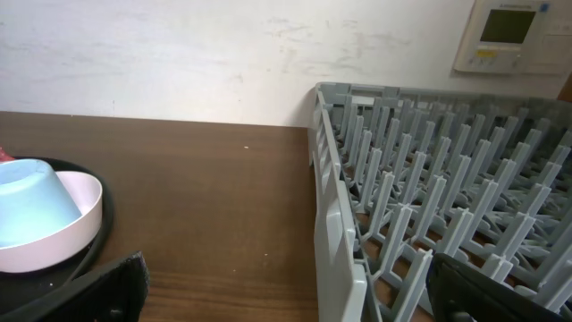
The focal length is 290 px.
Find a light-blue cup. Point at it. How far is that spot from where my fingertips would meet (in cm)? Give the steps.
Where the fingertips would meet: at (282, 266), depth ~ 9.5 cm
Light-blue cup: at (38, 208), depth ~ 26.5 cm
Forward = object depth - fingertip depth = 26.5 - 9.5 = 17.0 cm
Right of the fingertips ~ -22.5 cm
Down from the fingertips ~ 1.0 cm
Total distance = sqrt(forward**2 + right**2 + down**2) = sqrt(17.0**2 + (-22.5)**2 + 1.0**2) = 28.2 cm
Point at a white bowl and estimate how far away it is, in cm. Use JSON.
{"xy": [27, 258], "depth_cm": 25.9}
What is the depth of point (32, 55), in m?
0.557
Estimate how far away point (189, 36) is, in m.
0.535
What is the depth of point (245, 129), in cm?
60.1
